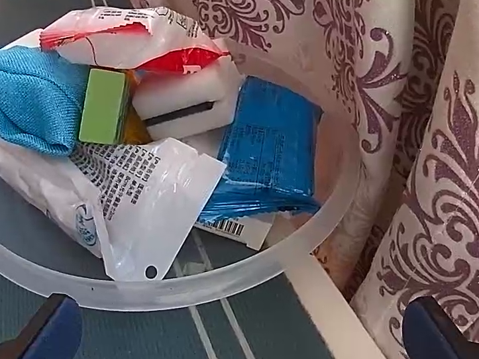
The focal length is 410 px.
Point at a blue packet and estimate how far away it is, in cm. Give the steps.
Location: (273, 147)
Edges: (219, 148), (314, 175)
Span in pixels = √((314 - 219)² + (175 - 148)²) = 99 px
Actual span ≈ 4.4 cm
Distance = focal length × actual span / span in pixels = 410 × 4.4 / 99 = 18.2 cm
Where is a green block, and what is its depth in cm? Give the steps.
Location: (104, 107)
Edges: (99, 144), (110, 70)
Span in pixels = √((110 - 99)² + (144 - 70)²) = 75 px
Actual span ≈ 2.9 cm
Distance = focal length × actual span / span in pixels = 410 × 2.9 / 75 = 15.9 cm
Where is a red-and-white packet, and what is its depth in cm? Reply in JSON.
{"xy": [132, 41], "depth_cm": 14.9}
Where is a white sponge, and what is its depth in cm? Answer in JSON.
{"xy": [185, 114], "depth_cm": 19.2}
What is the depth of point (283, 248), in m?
0.156
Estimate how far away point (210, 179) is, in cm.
16.7
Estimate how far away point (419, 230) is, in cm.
12.7
